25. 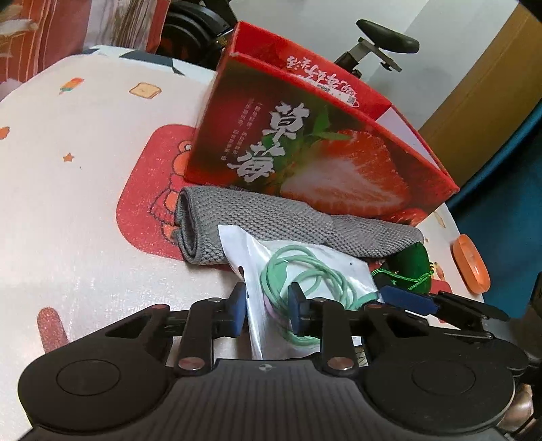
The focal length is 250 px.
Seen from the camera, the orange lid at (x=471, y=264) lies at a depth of 39 centimetres.
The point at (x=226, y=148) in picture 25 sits 20 centimetres from the camera.
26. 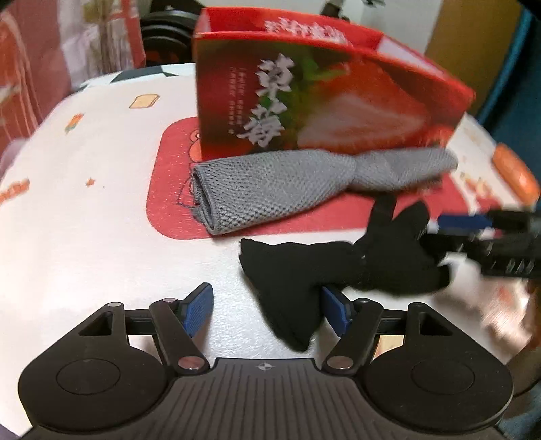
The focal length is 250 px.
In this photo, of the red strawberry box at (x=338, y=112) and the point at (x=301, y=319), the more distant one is the red strawberry box at (x=338, y=112).
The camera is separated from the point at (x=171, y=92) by 32 centimetres.
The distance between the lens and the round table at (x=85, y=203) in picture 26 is 19 centimetres.
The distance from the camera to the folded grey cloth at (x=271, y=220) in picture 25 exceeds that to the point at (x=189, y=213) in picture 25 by 3 centimetres.
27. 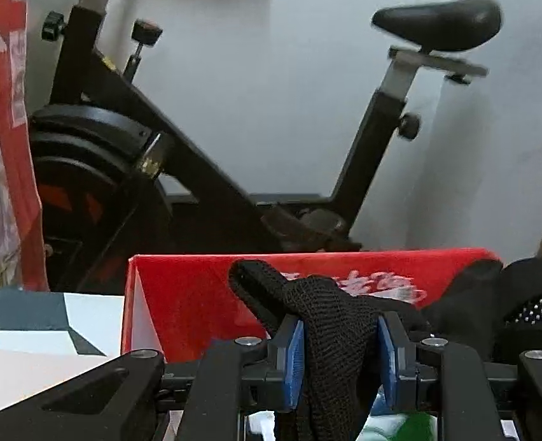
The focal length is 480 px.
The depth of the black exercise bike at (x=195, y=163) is 88 centimetres.
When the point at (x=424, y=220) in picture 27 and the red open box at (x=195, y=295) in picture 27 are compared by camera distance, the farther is the point at (x=424, y=220) in picture 27.
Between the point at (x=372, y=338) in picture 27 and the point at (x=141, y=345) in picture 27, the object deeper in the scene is the point at (x=141, y=345) in picture 27.
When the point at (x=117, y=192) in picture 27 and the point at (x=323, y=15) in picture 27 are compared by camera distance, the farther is the point at (x=323, y=15) in picture 27.
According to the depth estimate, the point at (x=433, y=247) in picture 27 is 118 centimetres from the camera.
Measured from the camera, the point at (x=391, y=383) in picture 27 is 9 centimetres away.
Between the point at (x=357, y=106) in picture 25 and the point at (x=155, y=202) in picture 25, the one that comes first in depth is the point at (x=155, y=202) in picture 25.
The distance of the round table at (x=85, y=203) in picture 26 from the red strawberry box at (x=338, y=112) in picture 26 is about 25 centimetres.
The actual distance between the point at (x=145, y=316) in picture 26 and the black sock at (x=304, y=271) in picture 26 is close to 10 centimetres.
